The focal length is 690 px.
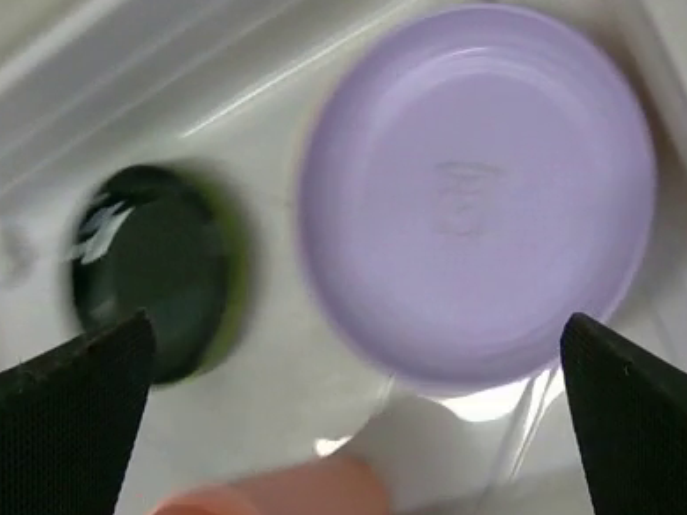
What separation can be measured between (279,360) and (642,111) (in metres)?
0.253

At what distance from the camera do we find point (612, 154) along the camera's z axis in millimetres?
336

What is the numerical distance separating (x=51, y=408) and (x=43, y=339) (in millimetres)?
471

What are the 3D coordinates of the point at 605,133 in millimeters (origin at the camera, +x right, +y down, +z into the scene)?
(131, -62, 338)

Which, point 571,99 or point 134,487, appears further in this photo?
point 134,487

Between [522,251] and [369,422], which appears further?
[369,422]

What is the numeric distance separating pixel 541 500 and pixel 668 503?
287 mm

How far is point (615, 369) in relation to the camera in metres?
0.113

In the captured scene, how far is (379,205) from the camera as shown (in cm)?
40.2

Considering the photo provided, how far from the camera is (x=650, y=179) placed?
0.307 m

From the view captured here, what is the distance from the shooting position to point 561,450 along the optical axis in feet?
1.152

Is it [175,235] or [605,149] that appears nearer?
[605,149]

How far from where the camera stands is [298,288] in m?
0.428

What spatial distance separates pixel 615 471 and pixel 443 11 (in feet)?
0.968

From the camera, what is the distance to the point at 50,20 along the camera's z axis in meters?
0.382

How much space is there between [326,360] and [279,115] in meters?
0.155

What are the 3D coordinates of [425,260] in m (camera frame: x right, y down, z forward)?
(0.046, 0.001, 0.387)

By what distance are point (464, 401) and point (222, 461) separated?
17.2 cm

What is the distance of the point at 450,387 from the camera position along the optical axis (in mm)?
370

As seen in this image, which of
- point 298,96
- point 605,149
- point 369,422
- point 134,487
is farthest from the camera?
point 134,487

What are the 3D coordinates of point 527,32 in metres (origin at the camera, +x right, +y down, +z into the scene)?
(0.095, -0.117, 0.350)

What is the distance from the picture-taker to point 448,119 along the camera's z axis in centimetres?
38.1

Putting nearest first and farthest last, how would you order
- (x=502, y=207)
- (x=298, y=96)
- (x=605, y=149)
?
1. (x=605, y=149)
2. (x=502, y=207)
3. (x=298, y=96)
